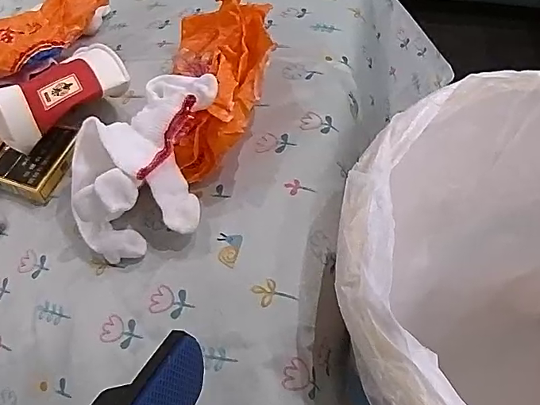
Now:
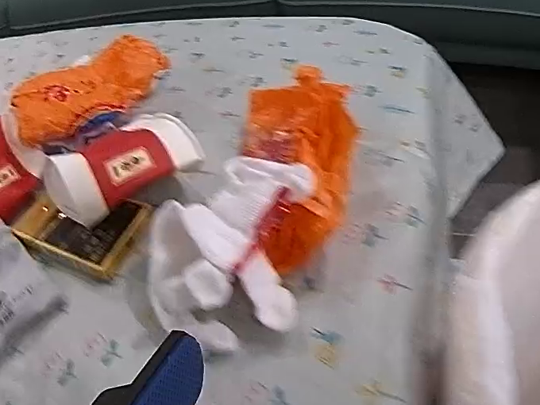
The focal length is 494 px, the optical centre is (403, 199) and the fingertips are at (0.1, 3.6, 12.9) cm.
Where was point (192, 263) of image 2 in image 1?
[105, 171]
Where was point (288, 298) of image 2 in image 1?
[194, 203]
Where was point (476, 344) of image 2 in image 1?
[358, 237]
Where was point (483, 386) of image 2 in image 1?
[361, 279]
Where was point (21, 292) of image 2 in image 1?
out of view
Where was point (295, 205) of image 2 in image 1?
[200, 112]
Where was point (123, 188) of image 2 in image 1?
[53, 112]
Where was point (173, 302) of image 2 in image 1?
[87, 208]
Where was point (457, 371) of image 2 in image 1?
[340, 265]
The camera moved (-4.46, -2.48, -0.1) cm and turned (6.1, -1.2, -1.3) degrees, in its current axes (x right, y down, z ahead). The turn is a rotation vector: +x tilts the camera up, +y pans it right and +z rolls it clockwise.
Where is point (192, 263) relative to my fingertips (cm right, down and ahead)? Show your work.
Match in image 1: (105, 171)
Lens distortion: too large to triangulate
Depth by eye: about 22.5 cm
Right of the camera: about -10.3 cm
Down from the camera: about 3.2 cm
Offset = (right, down, depth) - fingertips = (-10.3, 3.2, 22.5) - (0.1, 3.6, 12.9) = (-10.4, -0.4, 9.6) cm
Between the fingers? no
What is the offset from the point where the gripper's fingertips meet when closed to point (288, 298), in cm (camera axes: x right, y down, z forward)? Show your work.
Match in image 1: (194, 203)
Lens distortion: too large to triangulate
Depth by eye: about 23.6 cm
Right of the camera: about -5.7 cm
Down from the camera: about 4.9 cm
Offset = (right, down, depth) - fingertips = (-5.7, 4.9, 23.6) - (0.1, 3.6, 12.9) = (-5.8, 1.3, 10.7) cm
Between the fingers? no
